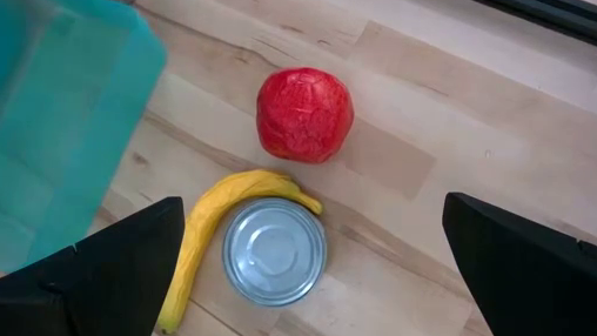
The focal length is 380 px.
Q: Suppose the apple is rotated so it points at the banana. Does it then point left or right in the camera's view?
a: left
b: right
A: a
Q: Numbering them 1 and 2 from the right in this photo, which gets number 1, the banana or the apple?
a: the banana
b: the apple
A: b
